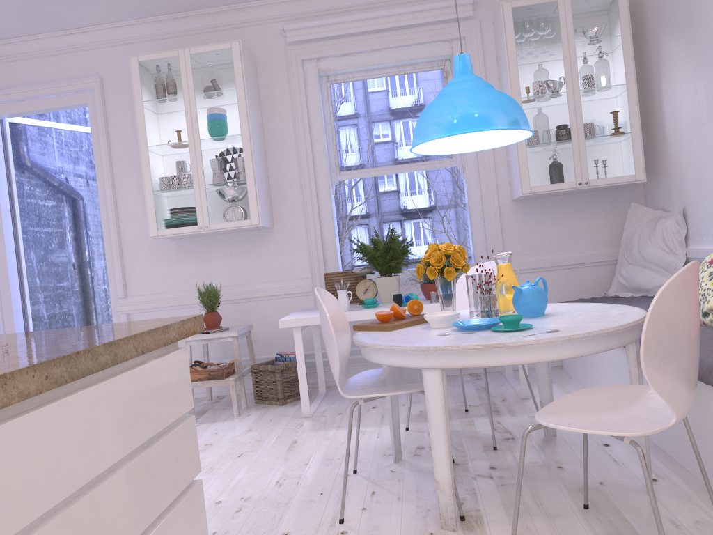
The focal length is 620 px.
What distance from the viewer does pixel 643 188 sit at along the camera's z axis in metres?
4.47

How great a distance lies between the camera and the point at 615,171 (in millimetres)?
4100

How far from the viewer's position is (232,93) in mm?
4330

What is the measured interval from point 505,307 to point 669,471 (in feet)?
2.87

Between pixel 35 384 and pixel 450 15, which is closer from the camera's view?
pixel 35 384

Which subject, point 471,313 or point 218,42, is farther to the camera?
point 218,42

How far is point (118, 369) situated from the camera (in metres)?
1.18

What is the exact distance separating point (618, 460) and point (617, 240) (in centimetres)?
235

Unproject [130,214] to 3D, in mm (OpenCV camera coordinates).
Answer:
(-1770, -412, 4838)

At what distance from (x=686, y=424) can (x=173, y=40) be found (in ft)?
14.4

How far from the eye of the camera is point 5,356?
106 cm

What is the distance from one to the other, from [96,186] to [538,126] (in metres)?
4.10

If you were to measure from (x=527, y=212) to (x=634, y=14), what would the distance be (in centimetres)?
154

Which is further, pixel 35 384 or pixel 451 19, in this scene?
pixel 451 19

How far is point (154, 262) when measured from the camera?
4.83 metres

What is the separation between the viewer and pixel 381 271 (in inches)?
163

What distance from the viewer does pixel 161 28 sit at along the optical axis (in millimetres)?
4758

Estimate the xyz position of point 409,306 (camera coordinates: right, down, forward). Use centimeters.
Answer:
(24, 18, 280)

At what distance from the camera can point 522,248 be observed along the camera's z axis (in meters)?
4.56

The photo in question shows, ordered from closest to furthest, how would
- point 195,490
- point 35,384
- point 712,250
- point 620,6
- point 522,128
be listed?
point 35,384, point 195,490, point 522,128, point 712,250, point 620,6

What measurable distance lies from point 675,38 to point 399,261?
7.05 ft

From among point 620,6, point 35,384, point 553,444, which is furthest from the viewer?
point 620,6

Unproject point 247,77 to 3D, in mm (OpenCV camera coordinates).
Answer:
(-777, -1353, 4404)
